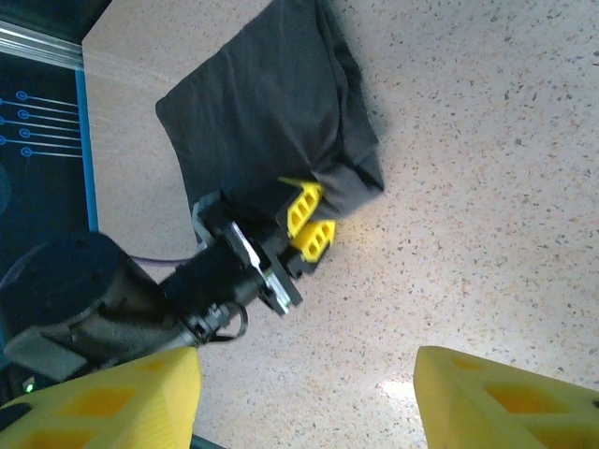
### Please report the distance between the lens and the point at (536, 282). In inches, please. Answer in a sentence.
Relative to the camera, the point at (536, 282) sits at a depth of 9.0 inches.

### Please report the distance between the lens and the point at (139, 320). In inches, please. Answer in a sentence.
Relative to the camera, the point at (139, 320) sits at a depth of 7.9 inches.

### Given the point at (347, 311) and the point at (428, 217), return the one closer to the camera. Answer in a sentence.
Of the point at (347, 311) and the point at (428, 217), the camera is closer to the point at (428, 217).

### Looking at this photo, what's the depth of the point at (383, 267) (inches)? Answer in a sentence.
The point at (383, 267) appears at a camera distance of 11.8 inches.

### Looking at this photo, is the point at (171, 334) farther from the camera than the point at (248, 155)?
No.

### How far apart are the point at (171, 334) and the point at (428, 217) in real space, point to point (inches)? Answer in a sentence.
Between the point at (171, 334) and the point at (428, 217), the distance is 7.8 inches.

